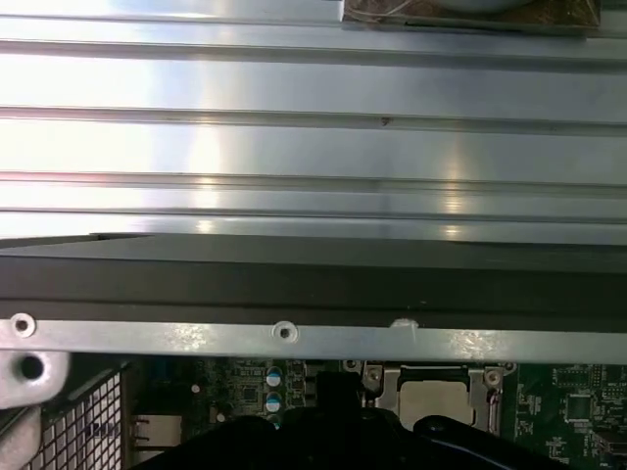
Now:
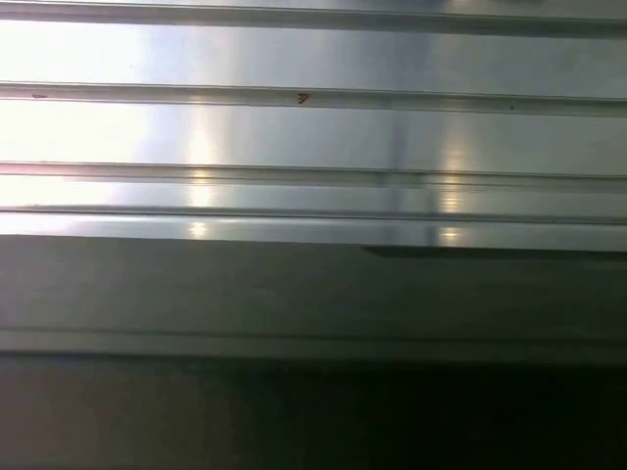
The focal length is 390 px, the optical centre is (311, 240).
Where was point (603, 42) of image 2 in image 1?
out of view
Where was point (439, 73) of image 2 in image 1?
[498, 103]
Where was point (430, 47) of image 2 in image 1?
[491, 82]
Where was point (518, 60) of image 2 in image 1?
[561, 92]
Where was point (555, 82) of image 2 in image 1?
[591, 110]
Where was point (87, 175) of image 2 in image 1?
[210, 184]
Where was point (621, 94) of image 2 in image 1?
out of view
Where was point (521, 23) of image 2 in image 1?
[564, 63]
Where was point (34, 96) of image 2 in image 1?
[174, 120]
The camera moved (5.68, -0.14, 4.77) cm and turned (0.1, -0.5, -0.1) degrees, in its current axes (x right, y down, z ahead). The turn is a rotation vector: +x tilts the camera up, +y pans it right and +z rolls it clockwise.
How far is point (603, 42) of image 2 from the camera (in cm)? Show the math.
Match in image 1: out of view, so can't triangulate
Depth by eye ≈ 19.9 cm
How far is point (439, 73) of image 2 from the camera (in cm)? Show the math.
Match in image 1: (498, 103)
Lens distortion: small
Without the rotation = (498, 103) rotated by (-0.1, 0.5, 0.1) degrees = (502, 104)
Shift in x = 502 - 439 = 63 px
Pixels from centre = 502 - 311 = 191 px
Depth = (focal length × move right - pixels from centre × move ahead) / shift = (390 × 5.68 - 191 × 4.77) / 63 = (2215.2 - 911.07) / 63 = 1304.13 / 63 = 20.7 cm
